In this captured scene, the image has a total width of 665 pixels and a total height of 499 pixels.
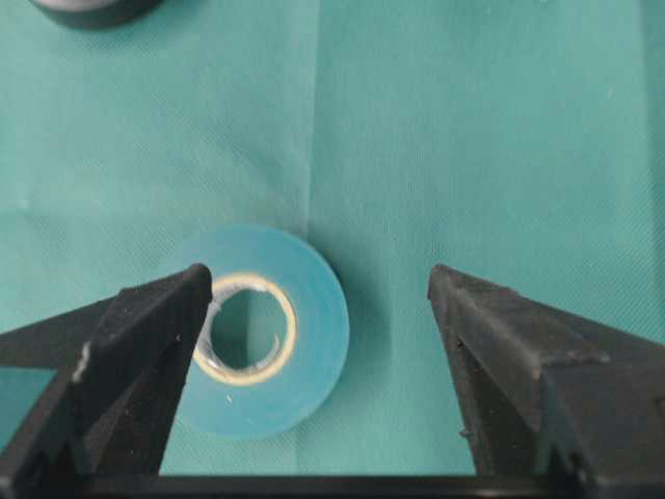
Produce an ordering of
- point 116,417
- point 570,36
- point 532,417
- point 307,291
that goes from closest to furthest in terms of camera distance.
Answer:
point 532,417
point 116,417
point 307,291
point 570,36

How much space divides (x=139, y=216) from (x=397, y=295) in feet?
0.329

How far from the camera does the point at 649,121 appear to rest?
241 mm

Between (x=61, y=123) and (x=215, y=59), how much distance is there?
6.5 cm

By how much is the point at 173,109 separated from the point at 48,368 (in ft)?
0.611

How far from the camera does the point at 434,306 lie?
150mm

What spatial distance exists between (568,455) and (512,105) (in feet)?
0.606

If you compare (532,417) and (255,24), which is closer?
(532,417)

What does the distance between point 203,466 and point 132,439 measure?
0.405ft

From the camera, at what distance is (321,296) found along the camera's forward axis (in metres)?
0.226

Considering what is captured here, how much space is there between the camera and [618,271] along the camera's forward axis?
233mm

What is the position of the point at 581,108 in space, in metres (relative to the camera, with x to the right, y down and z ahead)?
(0.092, -0.055, 0.245)

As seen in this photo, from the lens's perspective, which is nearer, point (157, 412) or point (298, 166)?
point (157, 412)

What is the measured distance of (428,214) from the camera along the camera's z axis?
0.243 metres

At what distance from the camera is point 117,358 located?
0.104 m

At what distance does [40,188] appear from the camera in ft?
0.851

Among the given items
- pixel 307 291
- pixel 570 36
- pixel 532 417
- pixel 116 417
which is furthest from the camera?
pixel 570 36

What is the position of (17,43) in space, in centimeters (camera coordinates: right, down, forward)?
(-12.5, -8.7, 27.1)

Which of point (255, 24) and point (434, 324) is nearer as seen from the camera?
point (434, 324)

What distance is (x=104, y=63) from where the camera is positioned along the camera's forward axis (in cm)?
26.6

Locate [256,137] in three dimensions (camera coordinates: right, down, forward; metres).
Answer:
(-0.027, -0.046, 0.255)

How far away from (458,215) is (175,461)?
0.133 metres

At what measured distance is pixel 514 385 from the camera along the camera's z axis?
103 millimetres
